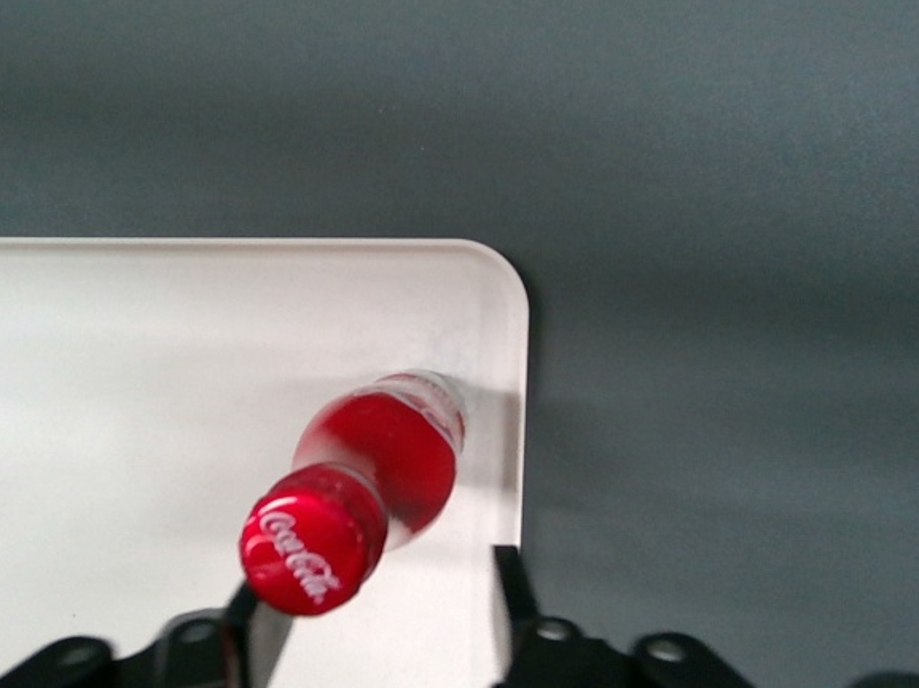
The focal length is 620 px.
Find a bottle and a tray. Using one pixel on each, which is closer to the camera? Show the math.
Bottle: at (370, 483), depth: about 14.1 cm
Tray: at (112, 392), depth: about 32.0 cm
Depths: 14.1 < 32.0
Answer: bottle
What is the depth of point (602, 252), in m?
0.292
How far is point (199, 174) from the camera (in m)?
0.307
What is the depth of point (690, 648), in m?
0.097
